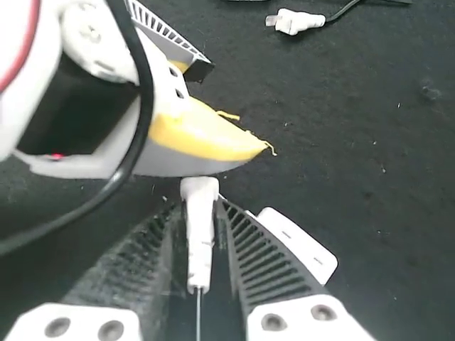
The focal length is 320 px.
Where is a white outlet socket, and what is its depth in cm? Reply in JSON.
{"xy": [298, 246], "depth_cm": 17.3}
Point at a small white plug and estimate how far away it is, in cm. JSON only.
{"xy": [199, 245], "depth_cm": 11.8}
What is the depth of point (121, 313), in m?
0.073
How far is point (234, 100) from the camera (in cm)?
22.6
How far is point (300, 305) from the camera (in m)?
0.077
